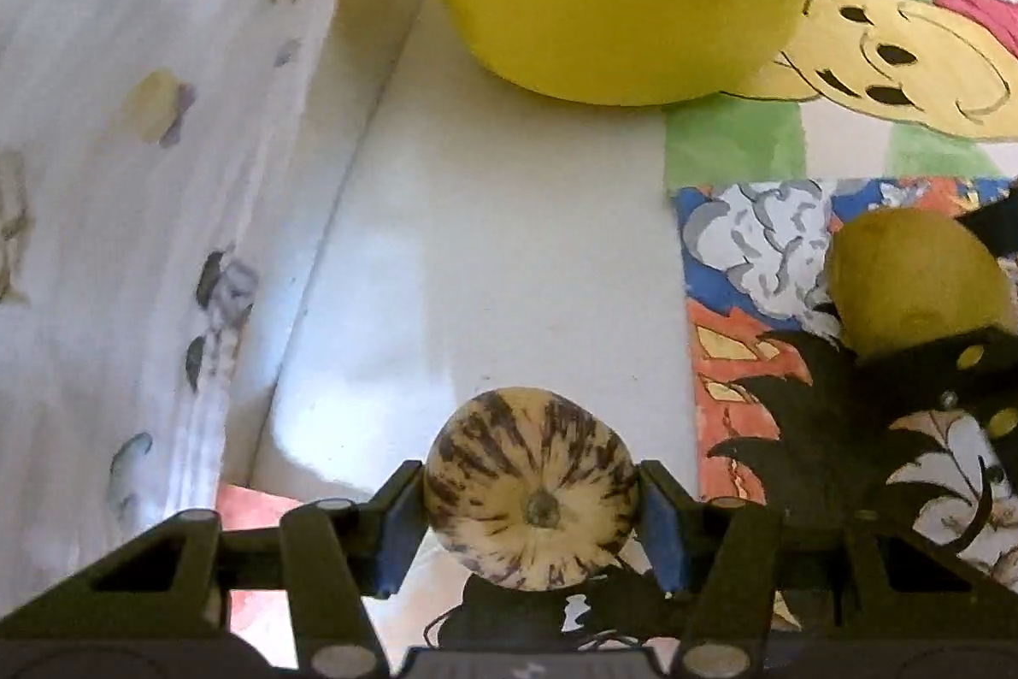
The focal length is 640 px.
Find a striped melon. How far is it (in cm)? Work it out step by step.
Position in the image: (532, 492)
Endpoints: (438, 434), (619, 547)
Apparent size = sqrt((619 - 438)^2 + (547 - 434)^2) = 213 px
Real size ≈ 4.5 cm
Depth = focal length * real size / apparent size = 640 * 4.5 / 213 = 13.5 cm
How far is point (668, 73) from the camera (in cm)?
22.6
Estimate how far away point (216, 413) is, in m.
0.141
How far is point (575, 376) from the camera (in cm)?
19.7
